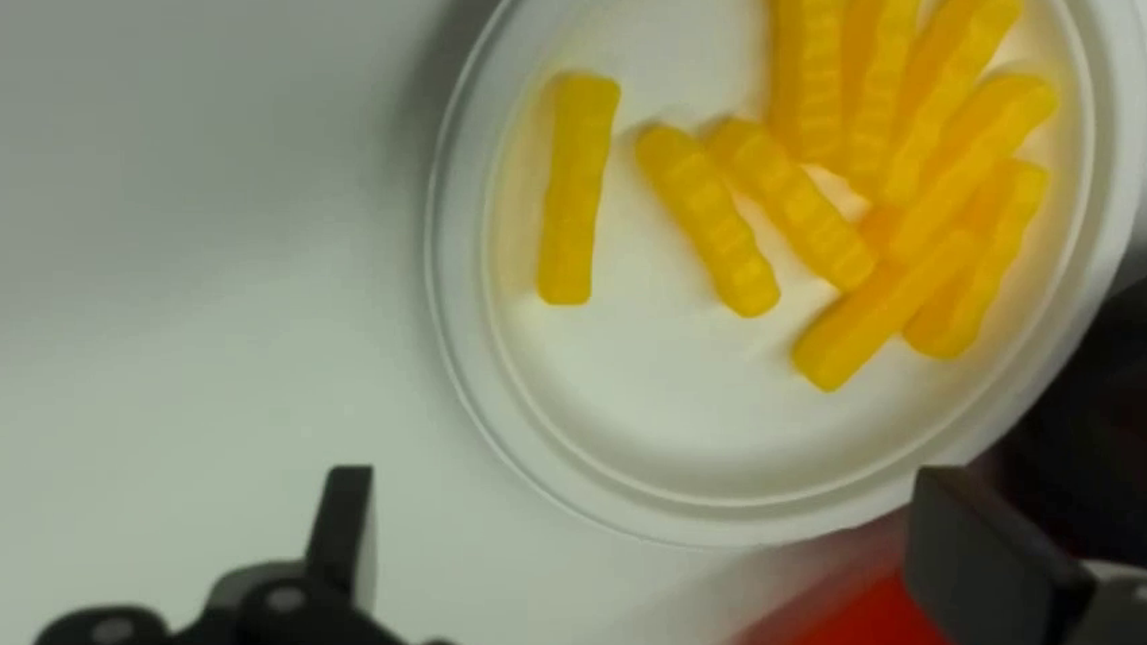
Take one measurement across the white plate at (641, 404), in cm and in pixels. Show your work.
Physical size ≈ 18.1 cm
Edges: (431, 216), (1132, 216)
Size in the image = 1132 − 431 = 701 px
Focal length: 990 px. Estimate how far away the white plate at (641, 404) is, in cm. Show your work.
Depth = focal length × physical size ÷ size in the image = 990 × 18.1 ÷ 701 = 25.6 cm
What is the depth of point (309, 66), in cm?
21.9
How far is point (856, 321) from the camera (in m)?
0.256
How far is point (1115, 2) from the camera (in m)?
0.227
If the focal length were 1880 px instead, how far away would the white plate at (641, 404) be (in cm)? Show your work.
Depth = focal length × physical size ÷ size in the image = 1880 × 18.1 ÷ 701 = 48.5 cm
